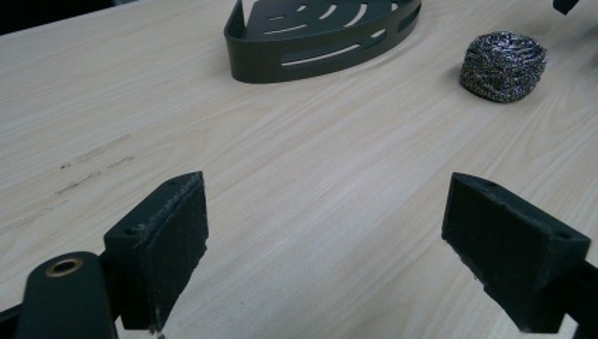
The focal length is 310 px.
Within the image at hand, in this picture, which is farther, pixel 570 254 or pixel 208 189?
pixel 208 189

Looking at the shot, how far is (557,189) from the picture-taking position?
192 mm

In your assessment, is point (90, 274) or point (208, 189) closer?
point (90, 274)

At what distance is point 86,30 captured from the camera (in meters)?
0.38

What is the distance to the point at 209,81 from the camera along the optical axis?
0.29 m

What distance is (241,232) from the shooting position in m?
0.18

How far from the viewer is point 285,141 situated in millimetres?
231

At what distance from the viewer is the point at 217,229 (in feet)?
0.60

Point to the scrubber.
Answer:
(502, 65)

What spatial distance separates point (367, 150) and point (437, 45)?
0.608ft

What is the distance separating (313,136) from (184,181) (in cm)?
15.6

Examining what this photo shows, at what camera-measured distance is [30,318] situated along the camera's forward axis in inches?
1.91

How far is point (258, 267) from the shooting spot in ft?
0.54

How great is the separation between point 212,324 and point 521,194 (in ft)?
0.64

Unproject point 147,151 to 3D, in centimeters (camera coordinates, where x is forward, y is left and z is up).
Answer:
(23.0, 11.4, 1.4)

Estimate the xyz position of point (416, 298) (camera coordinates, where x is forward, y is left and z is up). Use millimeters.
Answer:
(151, -58, -64)

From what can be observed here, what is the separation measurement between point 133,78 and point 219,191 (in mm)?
184

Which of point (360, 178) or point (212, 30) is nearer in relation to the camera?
point (360, 178)
